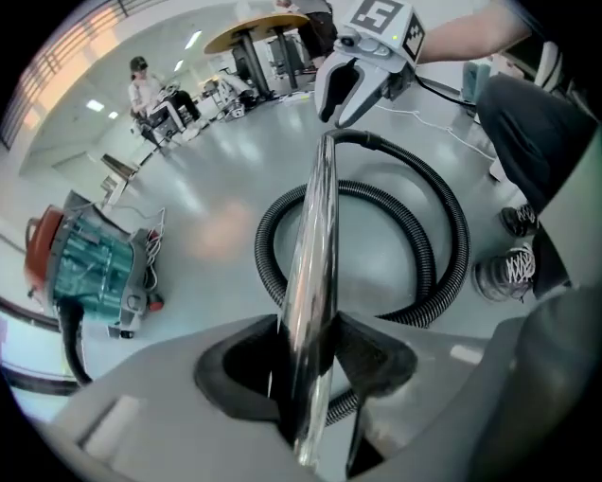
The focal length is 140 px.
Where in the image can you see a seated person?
[145,89]

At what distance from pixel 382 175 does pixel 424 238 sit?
0.722 feet

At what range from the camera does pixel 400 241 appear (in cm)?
25.5

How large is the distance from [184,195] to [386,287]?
0.82m

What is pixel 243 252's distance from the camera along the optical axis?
33.1cm

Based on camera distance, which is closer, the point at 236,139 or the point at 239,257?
the point at 239,257

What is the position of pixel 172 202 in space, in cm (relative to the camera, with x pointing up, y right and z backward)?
(19.1, -62.2, -54.9)

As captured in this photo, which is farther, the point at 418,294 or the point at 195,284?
the point at 195,284

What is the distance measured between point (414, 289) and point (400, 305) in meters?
0.04

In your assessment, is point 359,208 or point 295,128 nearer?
point 359,208

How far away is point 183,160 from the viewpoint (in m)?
0.81

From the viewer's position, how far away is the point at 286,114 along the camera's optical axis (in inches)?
28.09

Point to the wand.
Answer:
[310,283]

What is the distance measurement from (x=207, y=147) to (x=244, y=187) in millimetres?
710

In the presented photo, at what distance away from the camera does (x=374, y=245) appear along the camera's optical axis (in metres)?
0.27

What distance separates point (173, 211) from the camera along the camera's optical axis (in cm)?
50.6

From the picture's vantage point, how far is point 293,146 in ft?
1.65

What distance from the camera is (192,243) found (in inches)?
15.25

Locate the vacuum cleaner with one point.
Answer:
(88,268)

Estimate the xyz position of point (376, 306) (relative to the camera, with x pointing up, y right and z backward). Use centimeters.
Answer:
(-11.0, 12.6, -21.1)
